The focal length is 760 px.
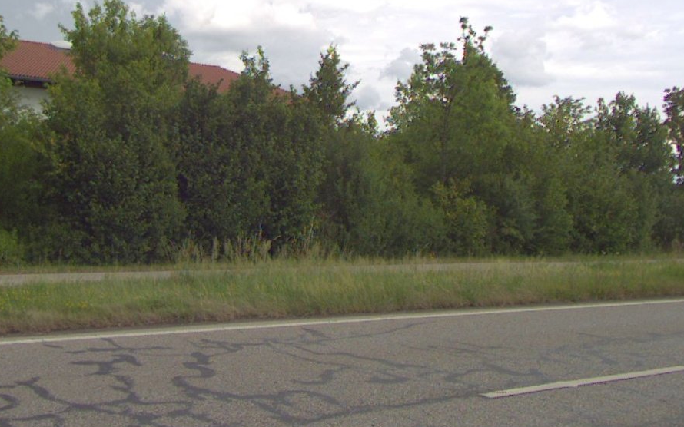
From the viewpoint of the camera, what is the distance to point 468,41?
25223 mm

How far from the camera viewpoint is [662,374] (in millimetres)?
7622

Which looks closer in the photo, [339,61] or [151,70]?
[151,70]

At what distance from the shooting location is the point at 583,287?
14.5 m

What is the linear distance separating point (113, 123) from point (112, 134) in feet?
3.33

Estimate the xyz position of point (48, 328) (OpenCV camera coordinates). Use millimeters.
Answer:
(-3149, 1201, 7733)

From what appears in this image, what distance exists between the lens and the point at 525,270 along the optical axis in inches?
618

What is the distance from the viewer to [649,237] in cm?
3246

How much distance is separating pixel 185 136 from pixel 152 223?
93.1 inches

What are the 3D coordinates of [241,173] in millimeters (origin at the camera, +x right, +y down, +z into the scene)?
(-2554, -977, 18987)

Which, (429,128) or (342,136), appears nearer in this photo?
(342,136)

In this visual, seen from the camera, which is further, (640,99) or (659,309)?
(640,99)

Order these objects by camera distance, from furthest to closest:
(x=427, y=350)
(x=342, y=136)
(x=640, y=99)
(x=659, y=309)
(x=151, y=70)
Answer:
(x=640, y=99)
(x=342, y=136)
(x=151, y=70)
(x=659, y=309)
(x=427, y=350)

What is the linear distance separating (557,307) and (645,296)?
3.17 metres

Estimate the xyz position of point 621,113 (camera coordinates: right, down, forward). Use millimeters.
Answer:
(10570, -3754, 32076)

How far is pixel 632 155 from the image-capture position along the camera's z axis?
32.2 meters

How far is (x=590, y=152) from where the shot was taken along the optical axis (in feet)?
106

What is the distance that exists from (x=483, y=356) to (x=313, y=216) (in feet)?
42.0

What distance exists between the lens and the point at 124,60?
709 inches

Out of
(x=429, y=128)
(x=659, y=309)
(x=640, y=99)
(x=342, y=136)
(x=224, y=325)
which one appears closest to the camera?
(x=224, y=325)

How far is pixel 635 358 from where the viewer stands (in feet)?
27.2

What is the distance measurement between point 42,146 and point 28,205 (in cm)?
469

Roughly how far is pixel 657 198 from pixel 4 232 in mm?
25105
